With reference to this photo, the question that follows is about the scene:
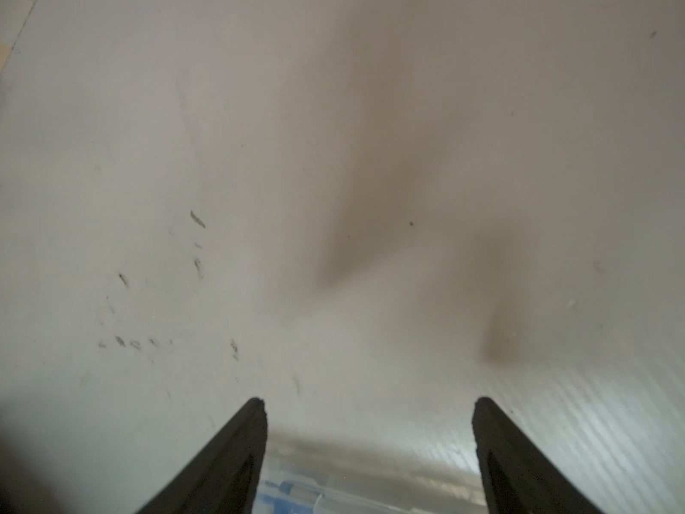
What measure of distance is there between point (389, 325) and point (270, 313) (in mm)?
60

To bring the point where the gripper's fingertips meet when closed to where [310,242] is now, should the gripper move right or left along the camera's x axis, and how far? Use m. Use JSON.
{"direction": "left", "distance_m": 0.022}

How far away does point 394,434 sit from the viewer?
12.4 cm

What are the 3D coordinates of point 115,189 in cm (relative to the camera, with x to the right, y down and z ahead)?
(-13.6, -3.9, 18.7)

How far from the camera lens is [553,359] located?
98 mm

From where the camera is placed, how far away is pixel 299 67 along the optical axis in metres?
0.131

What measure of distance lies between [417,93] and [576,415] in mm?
126

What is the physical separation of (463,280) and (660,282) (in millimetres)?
60

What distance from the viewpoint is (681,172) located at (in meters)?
0.080

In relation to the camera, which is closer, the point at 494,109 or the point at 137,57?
the point at 494,109

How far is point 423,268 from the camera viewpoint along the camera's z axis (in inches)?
4.50

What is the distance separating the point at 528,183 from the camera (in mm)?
97

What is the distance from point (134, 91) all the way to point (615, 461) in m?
0.276

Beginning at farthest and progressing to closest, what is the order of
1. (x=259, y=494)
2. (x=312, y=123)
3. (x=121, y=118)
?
(x=121, y=118), (x=259, y=494), (x=312, y=123)

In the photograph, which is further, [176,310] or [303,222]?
[176,310]

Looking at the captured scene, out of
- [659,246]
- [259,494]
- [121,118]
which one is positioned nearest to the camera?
[659,246]

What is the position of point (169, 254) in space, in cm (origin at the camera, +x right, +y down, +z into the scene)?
(-9.6, -0.2, 17.1)

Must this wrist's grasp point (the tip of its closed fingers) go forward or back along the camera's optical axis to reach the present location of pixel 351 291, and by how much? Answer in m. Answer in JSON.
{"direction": "forward", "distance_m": 0.032}

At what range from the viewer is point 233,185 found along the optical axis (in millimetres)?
150

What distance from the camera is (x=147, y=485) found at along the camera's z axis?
19.0 cm

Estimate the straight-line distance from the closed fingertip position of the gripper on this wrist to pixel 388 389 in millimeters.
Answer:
31

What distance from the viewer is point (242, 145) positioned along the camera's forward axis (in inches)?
5.77

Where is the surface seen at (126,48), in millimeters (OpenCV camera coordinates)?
(-124, -113, 176)

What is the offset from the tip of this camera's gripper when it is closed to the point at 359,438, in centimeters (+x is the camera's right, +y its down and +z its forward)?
(0.1, 2.8, 3.5)

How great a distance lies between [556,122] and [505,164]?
20mm

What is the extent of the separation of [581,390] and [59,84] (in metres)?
0.325

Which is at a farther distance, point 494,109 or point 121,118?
point 121,118
